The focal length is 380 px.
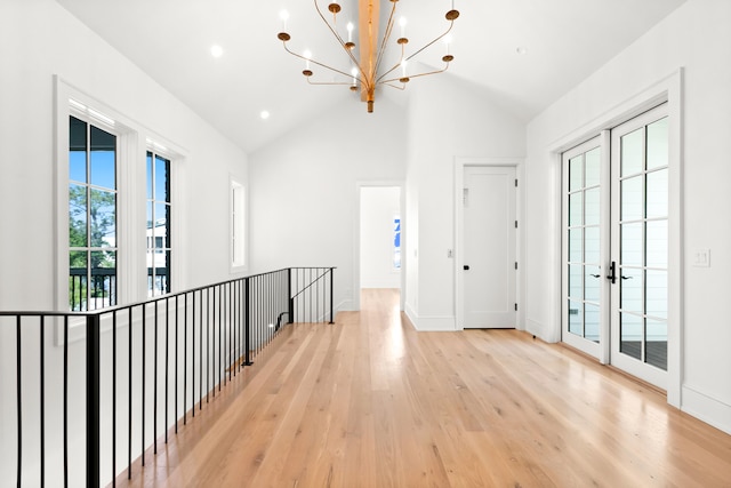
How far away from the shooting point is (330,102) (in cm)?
646

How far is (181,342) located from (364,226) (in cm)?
716

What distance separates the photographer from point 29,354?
2.23 m

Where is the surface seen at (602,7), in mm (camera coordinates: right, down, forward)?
(1860, -1856, 2965)

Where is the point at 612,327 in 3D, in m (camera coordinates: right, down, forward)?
(2.33, 0.79, 3.56)

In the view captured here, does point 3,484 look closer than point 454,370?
Yes

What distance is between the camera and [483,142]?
16.7 feet

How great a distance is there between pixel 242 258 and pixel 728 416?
6043 mm

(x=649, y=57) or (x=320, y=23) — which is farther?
(x=320, y=23)

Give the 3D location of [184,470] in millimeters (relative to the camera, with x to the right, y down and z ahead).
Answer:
(-908, 1135, 1896)

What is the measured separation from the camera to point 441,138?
505 centimetres

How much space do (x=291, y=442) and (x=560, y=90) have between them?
4.26 meters

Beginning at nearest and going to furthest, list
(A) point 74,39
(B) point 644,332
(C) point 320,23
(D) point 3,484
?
(D) point 3,484, (A) point 74,39, (B) point 644,332, (C) point 320,23

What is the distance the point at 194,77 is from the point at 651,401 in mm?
4902

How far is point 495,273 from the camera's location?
5164mm

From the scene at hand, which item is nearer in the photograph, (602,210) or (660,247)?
(660,247)

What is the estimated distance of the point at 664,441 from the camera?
2174mm

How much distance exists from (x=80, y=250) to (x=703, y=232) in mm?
4425

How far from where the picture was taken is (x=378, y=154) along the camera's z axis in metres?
6.65

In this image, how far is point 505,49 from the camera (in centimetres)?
400

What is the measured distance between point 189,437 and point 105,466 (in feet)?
5.04

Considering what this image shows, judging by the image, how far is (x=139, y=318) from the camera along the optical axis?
343 centimetres

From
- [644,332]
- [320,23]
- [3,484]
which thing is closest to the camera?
[3,484]
